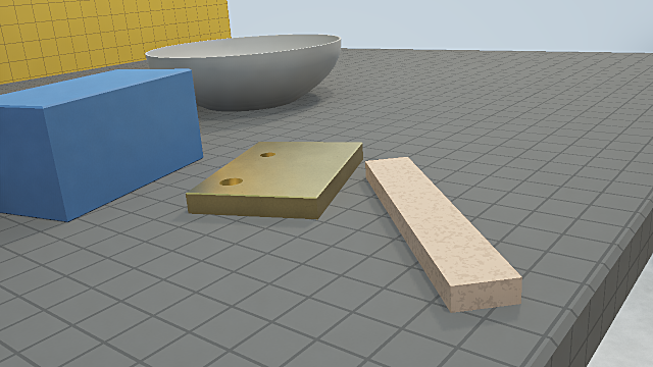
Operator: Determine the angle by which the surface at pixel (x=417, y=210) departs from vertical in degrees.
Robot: 90
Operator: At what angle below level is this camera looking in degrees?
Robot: 19
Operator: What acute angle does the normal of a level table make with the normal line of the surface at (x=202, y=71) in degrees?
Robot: 75
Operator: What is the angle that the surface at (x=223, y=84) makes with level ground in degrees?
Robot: 57
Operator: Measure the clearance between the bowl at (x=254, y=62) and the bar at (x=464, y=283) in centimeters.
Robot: 17
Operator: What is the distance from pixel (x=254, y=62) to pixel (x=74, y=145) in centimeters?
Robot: 19
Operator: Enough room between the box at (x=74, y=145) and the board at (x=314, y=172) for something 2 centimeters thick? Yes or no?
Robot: Yes.
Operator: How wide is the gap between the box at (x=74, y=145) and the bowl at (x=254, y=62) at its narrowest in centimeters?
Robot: 8
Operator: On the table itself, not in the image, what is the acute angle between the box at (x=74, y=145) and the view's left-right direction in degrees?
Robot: 65
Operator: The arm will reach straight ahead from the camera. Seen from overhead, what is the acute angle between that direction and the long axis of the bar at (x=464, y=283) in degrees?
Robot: 6
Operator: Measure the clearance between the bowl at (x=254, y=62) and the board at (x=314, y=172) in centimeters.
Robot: 11
